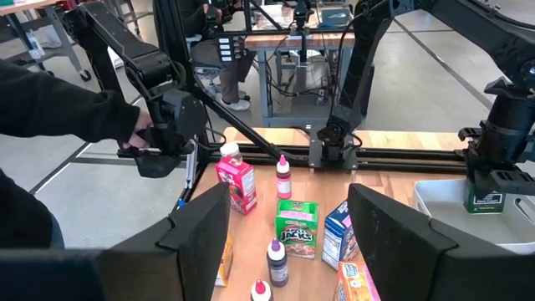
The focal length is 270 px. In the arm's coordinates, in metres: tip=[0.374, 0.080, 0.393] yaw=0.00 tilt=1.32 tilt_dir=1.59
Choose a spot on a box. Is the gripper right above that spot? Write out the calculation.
Box: at (296, 217)
Where the gripper would land: below the image
Error right in the image ≈ 0.016 m
Error up in the image ≈ 0.231 m
Image right, in the arm's axes = (cos(yaw), sin(yaw)) = (cos(0.00), sin(0.00)) = (1.000, 0.000)
Image up, in the arm's axes = (-sin(yaw), cos(yaw)) = (0.000, 1.000)
Move = error right × image right + error up × image up = 0.016 × (1.000, 0.000) + 0.231 × (0.000, 1.000) = (0.016, 0.231) m
Goal = tip + move = (0.374, 0.080) + (0.016, 0.231) = (0.390, 0.311) m
Length of the move = √(0.016² + 0.231²) = 0.232 m
Lined up (within 0.02 m)? 0.232 ≥ 0.02, so no
